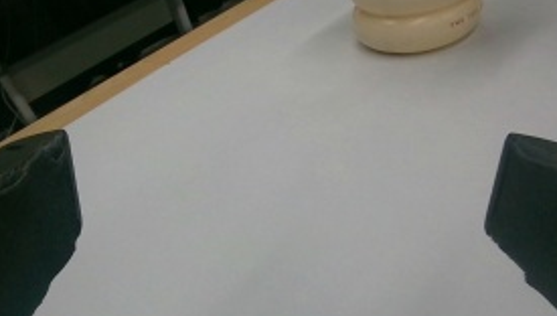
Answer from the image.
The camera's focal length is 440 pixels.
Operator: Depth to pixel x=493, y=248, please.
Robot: 21.0 cm
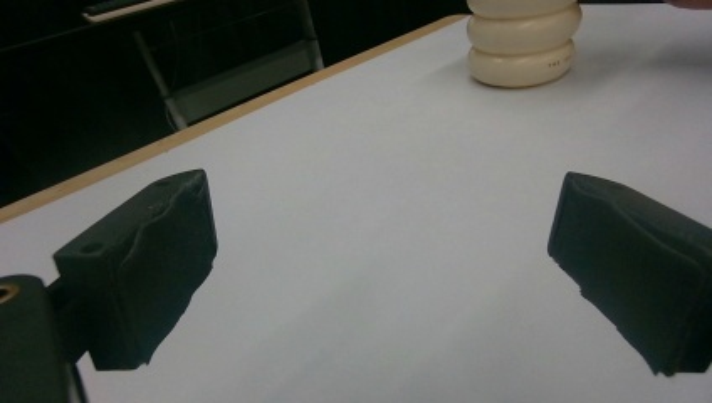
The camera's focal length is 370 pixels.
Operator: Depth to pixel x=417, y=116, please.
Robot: 35.9 cm
